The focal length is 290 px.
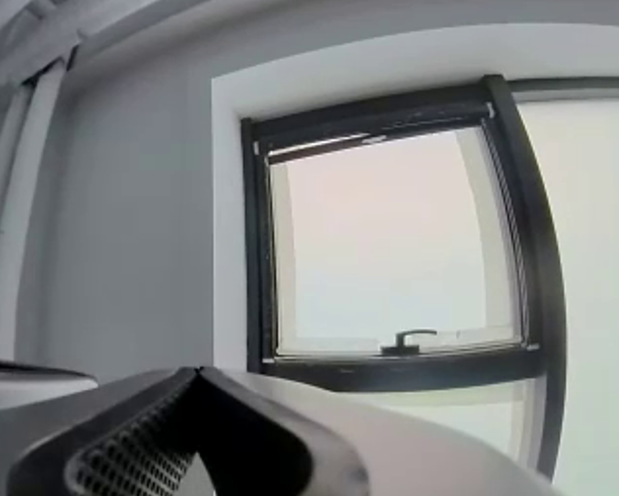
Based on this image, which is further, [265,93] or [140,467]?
[265,93]

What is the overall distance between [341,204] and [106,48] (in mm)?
1026

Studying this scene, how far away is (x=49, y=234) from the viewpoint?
0.80 metres

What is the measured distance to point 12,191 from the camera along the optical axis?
1.956 ft

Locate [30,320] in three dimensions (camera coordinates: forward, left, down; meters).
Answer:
(0.736, 0.966, 0.291)

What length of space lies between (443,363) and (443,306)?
176 mm

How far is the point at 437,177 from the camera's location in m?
1.02

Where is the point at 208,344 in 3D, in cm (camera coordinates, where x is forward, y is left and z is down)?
(66.1, 22.8, 23.3)

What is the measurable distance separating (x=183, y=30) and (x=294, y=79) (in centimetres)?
42.7

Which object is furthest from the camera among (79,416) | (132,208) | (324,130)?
(324,130)

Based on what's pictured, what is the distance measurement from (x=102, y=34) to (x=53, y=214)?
0.74 m

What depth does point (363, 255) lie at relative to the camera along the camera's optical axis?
1.02 m

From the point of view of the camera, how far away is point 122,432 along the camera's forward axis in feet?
0.18

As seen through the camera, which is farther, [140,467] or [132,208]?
[132,208]

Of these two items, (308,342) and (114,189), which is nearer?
(114,189)

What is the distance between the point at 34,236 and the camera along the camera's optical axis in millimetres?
774

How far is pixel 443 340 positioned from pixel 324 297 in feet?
1.32

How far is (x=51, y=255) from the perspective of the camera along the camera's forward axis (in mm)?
781

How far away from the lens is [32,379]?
0.254 ft

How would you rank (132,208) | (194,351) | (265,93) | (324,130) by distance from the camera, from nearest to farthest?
(194,351) < (132,208) < (265,93) < (324,130)

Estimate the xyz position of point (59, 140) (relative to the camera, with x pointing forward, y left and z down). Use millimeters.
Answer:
(862, 980, -447)

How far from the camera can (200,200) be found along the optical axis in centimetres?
72.6

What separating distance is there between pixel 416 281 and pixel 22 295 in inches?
53.70
